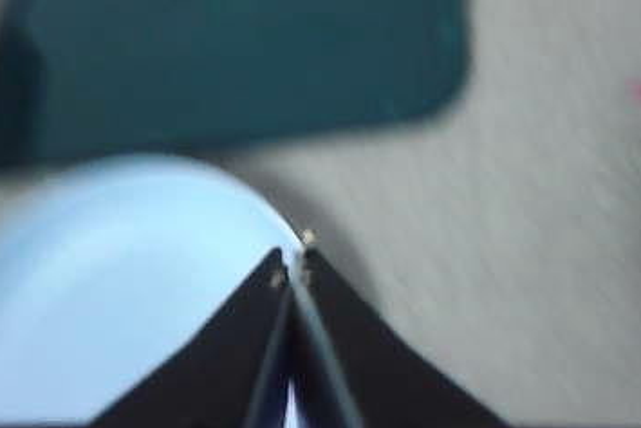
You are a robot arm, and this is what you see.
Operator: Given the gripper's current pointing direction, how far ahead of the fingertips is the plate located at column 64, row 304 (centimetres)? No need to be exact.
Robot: 20 centimeters
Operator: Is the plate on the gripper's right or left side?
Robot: Left
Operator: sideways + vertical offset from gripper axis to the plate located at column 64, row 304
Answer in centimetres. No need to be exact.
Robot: Left: 10 centimeters, down: 14 centimeters
